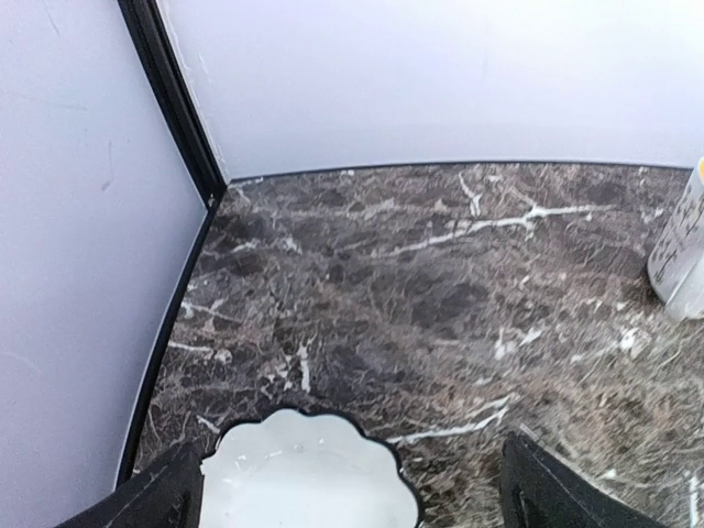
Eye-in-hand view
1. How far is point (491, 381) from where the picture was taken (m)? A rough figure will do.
0.25 m.
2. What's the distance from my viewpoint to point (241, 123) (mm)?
434 mm.
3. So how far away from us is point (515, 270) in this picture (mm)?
309 mm.
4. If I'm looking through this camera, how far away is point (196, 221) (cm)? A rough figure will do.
47 cm.
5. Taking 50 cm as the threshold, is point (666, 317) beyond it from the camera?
No.
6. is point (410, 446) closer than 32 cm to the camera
Yes.
